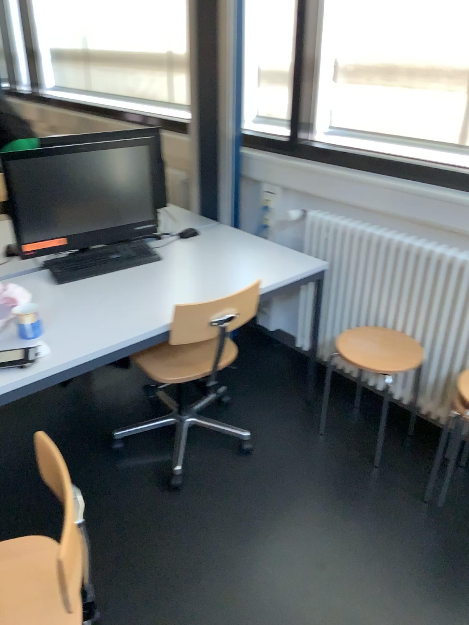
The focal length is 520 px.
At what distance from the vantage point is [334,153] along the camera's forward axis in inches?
95.0

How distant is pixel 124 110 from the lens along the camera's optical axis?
3.76 m

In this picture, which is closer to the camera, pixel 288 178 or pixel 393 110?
pixel 393 110

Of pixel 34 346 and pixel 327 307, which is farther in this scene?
pixel 327 307

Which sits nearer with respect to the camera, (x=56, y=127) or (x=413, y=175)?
(x=413, y=175)

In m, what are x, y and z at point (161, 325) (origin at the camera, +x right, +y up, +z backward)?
(-0.24, -0.06, -1.73)

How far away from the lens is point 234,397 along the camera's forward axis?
2.55 m

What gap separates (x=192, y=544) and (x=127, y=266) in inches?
42.8

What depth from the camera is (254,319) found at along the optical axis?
3.11 meters

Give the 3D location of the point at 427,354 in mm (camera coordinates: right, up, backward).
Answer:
(812, -202, -2172)

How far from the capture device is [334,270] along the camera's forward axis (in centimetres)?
243

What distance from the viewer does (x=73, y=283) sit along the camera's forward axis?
198cm

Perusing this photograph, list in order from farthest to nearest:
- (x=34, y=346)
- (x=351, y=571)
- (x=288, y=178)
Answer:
(x=288, y=178) → (x=351, y=571) → (x=34, y=346)

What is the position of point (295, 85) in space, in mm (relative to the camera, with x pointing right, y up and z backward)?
(294, 1042, -2455)

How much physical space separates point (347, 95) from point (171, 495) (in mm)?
1974

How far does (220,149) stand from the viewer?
2.48 metres

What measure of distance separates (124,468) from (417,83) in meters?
2.02

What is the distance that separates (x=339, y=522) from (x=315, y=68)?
2.09m

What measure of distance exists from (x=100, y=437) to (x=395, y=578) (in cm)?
131

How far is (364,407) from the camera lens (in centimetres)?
247

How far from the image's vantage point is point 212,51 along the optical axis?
2342 mm

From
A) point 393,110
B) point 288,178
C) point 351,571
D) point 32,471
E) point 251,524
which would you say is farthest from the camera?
point 288,178

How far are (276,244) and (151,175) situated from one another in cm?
78
